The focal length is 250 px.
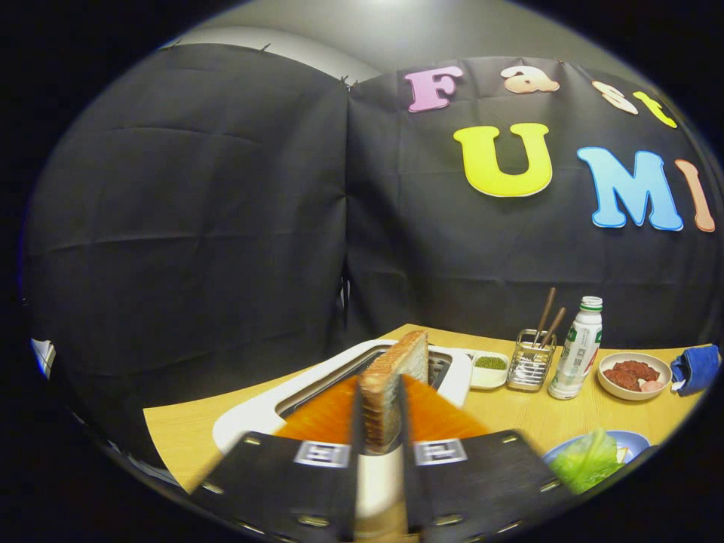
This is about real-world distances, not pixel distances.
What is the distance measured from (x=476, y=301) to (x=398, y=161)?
0.650m

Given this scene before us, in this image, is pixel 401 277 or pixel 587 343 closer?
pixel 587 343

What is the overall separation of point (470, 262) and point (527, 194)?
30.3 centimetres

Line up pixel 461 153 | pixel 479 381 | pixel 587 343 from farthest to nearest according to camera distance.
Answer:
1. pixel 461 153
2. pixel 479 381
3. pixel 587 343

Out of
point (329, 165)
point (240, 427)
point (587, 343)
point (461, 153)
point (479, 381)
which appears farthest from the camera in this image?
point (329, 165)

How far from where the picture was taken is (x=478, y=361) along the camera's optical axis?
44.5 centimetres

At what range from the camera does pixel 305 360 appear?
33.85 inches

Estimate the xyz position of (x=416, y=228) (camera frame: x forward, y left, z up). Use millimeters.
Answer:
(821, -185, 172)

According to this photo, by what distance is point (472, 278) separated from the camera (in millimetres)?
700

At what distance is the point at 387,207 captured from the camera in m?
0.892

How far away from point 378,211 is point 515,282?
568 mm

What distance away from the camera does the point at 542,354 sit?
0.328 m

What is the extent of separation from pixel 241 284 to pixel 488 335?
0.771m

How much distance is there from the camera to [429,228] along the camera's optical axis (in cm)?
79.0

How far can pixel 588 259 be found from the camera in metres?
0.461

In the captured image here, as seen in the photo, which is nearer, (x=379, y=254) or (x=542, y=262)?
(x=542, y=262)

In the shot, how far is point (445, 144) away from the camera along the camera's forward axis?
0.736 meters

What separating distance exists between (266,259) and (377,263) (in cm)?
40.8

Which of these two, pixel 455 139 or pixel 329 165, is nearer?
pixel 455 139

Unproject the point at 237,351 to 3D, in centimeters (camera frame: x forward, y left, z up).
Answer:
(66.4, 39.5, -28.0)

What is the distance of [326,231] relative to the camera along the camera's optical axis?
924 millimetres

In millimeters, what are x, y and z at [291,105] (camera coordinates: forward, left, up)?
(722, 289, 741)

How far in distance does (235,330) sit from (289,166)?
2.127 feet
